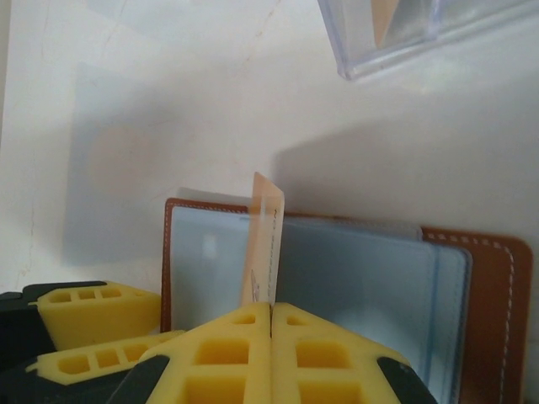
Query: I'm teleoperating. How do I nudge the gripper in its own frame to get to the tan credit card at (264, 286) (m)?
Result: It needs 0.002 m to the left, 0.003 m up and 0.011 m forward.
